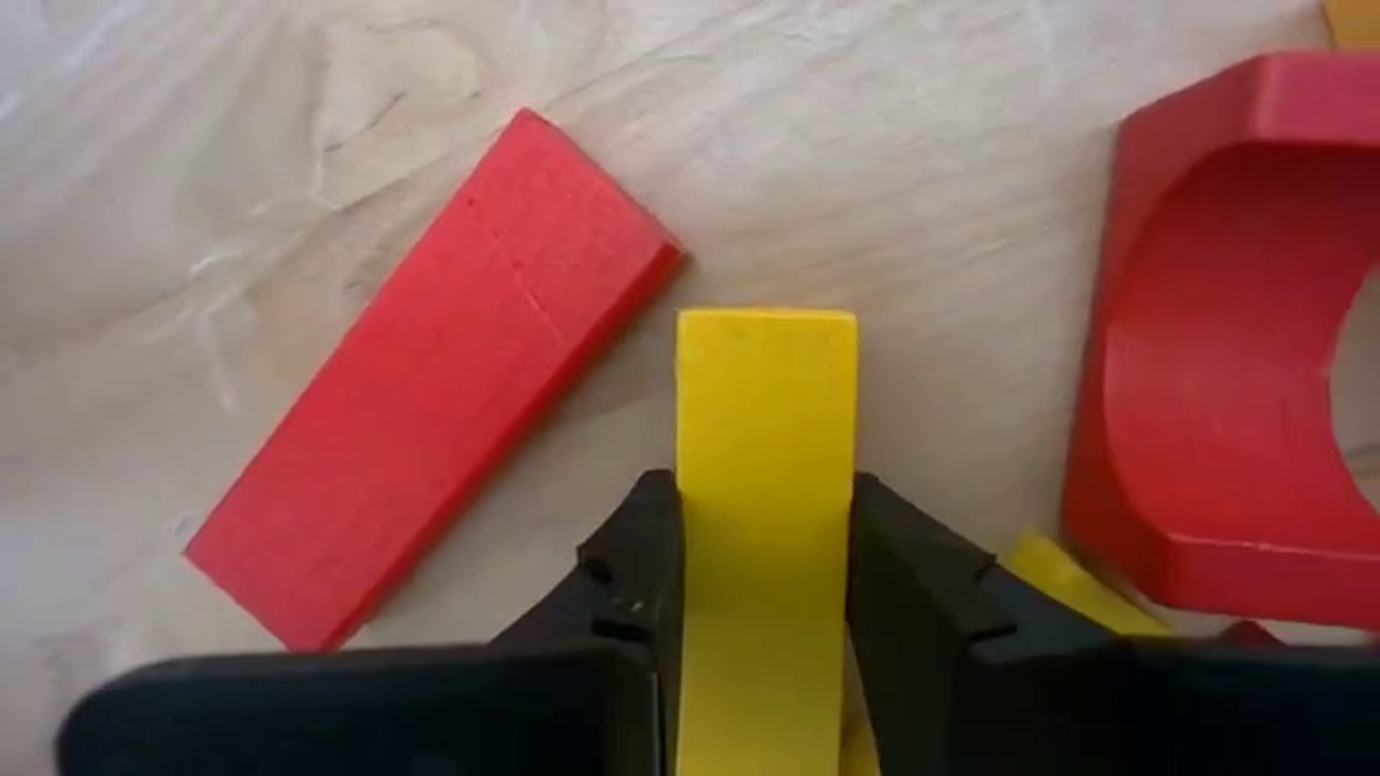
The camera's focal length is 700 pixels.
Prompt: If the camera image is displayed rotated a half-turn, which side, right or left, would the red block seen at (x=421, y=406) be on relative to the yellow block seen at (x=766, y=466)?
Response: right

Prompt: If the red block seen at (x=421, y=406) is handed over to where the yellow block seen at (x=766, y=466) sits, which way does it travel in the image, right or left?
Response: right

